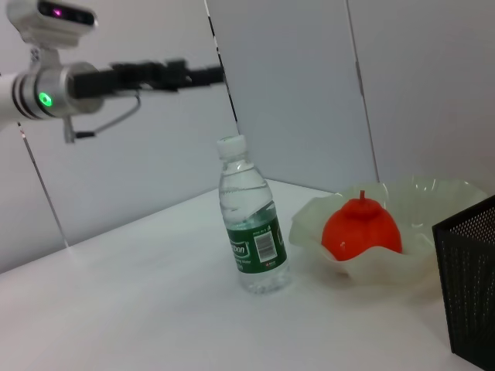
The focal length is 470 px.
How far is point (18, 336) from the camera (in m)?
0.586
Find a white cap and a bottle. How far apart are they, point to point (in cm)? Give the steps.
White cap: at (230, 146), depth: about 49.6 cm
Bottle: at (246, 197), depth: about 50.5 cm
Gap across the image: about 5.7 cm
Depth gap = 50.5 - 49.6 = 0.9 cm
Straight-line distance = sqrt(gap across the image^2 + depth gap^2) = sqrt(5.7^2 + 0.9^2) = 5.8 cm
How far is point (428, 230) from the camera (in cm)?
57.2
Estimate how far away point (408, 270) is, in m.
0.456
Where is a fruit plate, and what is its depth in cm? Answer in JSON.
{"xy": [418, 201], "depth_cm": 59.2}
